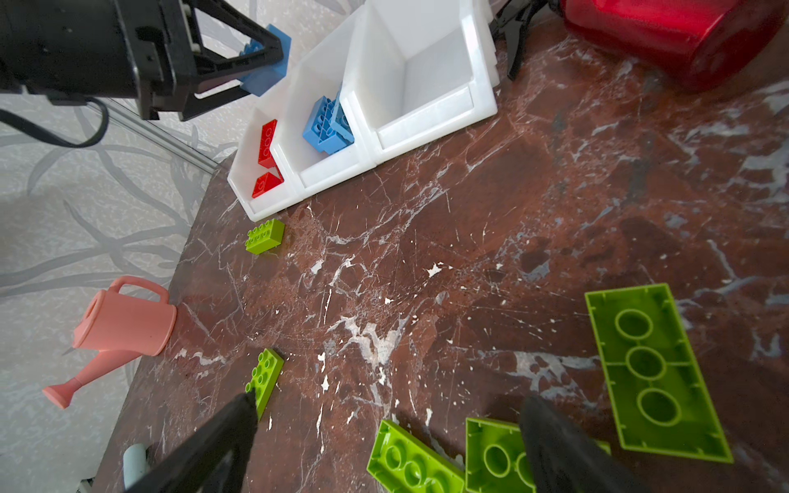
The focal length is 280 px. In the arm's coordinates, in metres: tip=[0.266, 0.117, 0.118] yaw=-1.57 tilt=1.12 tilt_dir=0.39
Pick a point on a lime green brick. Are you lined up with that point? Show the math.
Lime green brick: at (497, 463)
Going straight down, the gripper lands at: (490, 411)
Error right in the picture ≈ 0.005 m
Error up in the picture ≈ -0.022 m
Picture right, in the arm's axes = (cos(yaw), sin(yaw)) = (cos(-1.57), sin(-1.57)) = (0.001, -1.000)
Picture up, in the arm's axes = (-sin(yaw), cos(yaw)) = (1.000, 0.001)
Move = error right × picture right + error up × picture up = 0.005 × (0.001, -1.000) + (-0.022) × (1.000, 0.001) = (-0.022, -0.005) m
Goal = tip + move = (0.266, 0.117) + (-0.022, -0.005) = (0.244, 0.112) m
Distance to move = √((-0.022)² + (-0.005)²) = 0.023 m
Lined up (within 0.02 m)? 0.023 ≥ 0.02, so no
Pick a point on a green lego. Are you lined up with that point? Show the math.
Green lego: at (661, 403)
Going straight down, the gripper lands at: (490, 411)
Error right in the picture ≈ 0.079 m
Error up in the picture ≈ 0.002 m
Picture right, in the arm's axes = (cos(yaw), sin(yaw)) = (cos(-1.57), sin(-1.57)) = (0.001, -1.000)
Picture up, in the arm's axes = (-sin(yaw), cos(yaw)) = (1.000, 0.001)
Move = error right × picture right + error up × picture up = 0.079 × (0.001, -1.000) + 0.002 × (1.000, 0.001) = (0.002, -0.079) m
Goal = tip + move = (0.266, 0.117) + (0.002, -0.079) = (0.268, 0.038) m
Distance to move = √(0.002² + (-0.079)²) = 0.079 m
Lined up (within 0.02 m)? 0.079 ≥ 0.02, so no
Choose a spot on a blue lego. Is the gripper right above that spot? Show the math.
Blue lego: at (259, 81)
Going straight down, the gripper lands at: (490, 411)
Error right in the picture ≈ -0.108 m
Error up in the picture ≈ 0.238 m
Picture right, in the arm's axes = (cos(yaw), sin(yaw)) = (cos(-1.57), sin(-1.57)) = (0.001, -1.000)
Picture up, in the arm's axes = (-sin(yaw), cos(yaw)) = (1.000, 0.001)
Move = error right × picture right + error up × picture up = -0.108 × (0.001, -1.000) + 0.238 × (1.000, 0.001) = (0.238, 0.108) m
Goal = tip + move = (0.266, 0.117) + (0.238, 0.108) = (0.504, 0.225) m
Distance to move = √(0.238² + 0.108²) = 0.261 m
Lined up (within 0.02 m)? 0.261 ≥ 0.02, so no
